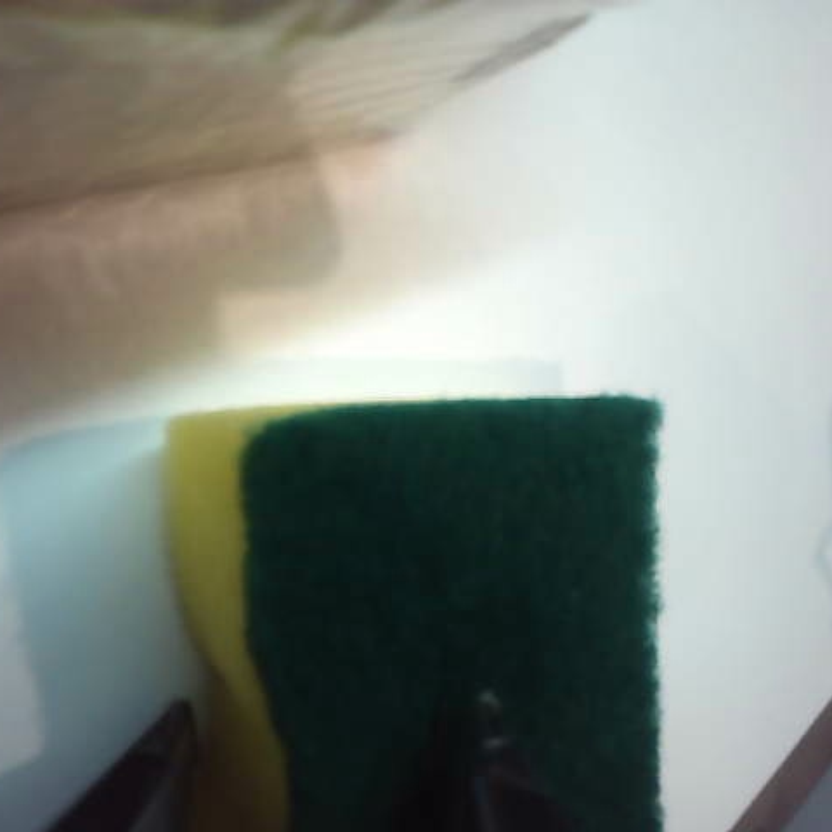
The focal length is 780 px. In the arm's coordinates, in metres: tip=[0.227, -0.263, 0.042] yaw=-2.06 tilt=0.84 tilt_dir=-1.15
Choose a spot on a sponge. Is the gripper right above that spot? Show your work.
Sponge: at (446, 588)
Spot straight below the gripper: (329, 733)
Gap right in the image ≈ 0.007 m
Gap up in the image ≈ 0.019 m
Image right, in the arm's axes = (cos(yaw), sin(yaw)) = (cos(-2.06), sin(-2.06)) = (-0.470, -0.883)
Image up, in the arm's axes = (-sin(yaw), cos(yaw)) = (0.883, -0.470)
Move = gap right * image right + gap up * image up = 0.007 * (-0.470, -0.883) + 0.019 * (0.883, -0.470) = (0.013, -0.015) m
Goal = tip + move = (0.227, -0.263) + (0.013, -0.015) = (0.240, -0.278) m
Distance to move = sqrt(0.013^2 + (-0.015)^2) = 0.01985 m
Lined up (within 0.02 m)? 0.01985 < 0.02, so yes
